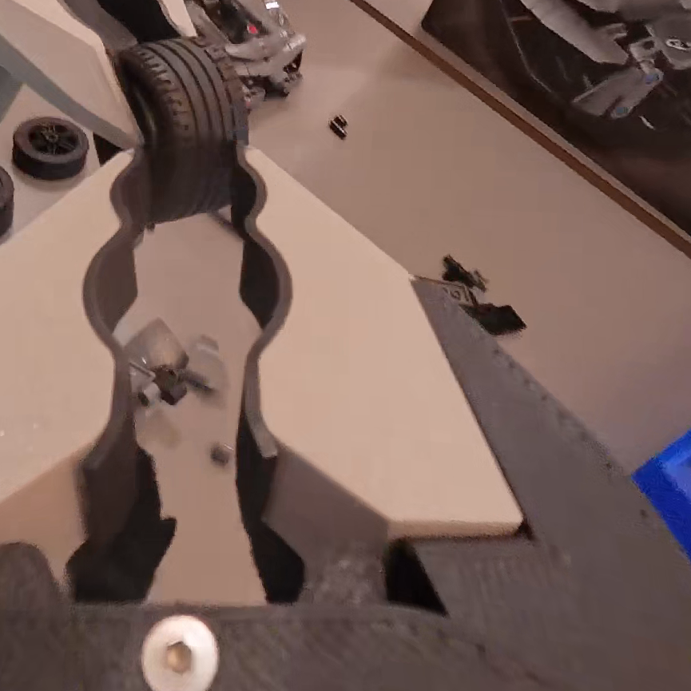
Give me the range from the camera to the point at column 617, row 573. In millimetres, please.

Depth: 72 mm.

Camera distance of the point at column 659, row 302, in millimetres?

483 mm, roughly.

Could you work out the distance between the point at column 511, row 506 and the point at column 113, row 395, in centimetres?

Roughly 4.3 cm.

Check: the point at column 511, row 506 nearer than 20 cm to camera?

yes

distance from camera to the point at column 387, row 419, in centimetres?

Close to 8.0 cm.

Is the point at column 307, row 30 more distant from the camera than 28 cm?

yes

